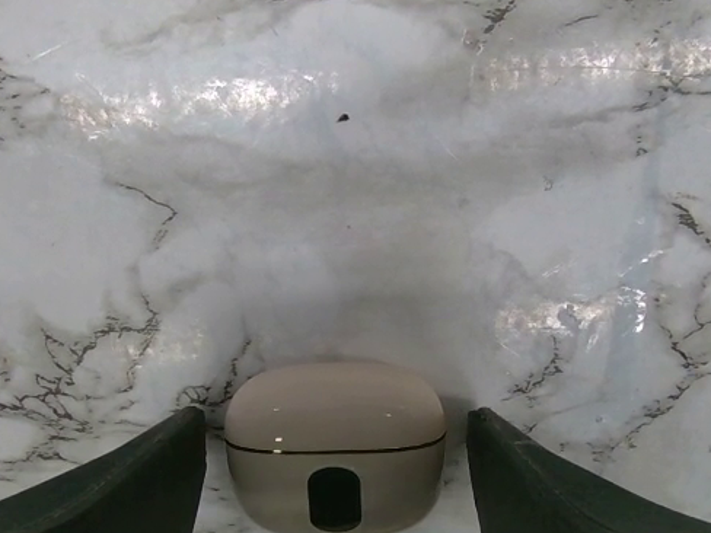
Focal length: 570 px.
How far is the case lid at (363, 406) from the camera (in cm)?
13.4
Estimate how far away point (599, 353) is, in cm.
14.6
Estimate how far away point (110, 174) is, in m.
0.132
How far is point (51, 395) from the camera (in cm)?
15.1
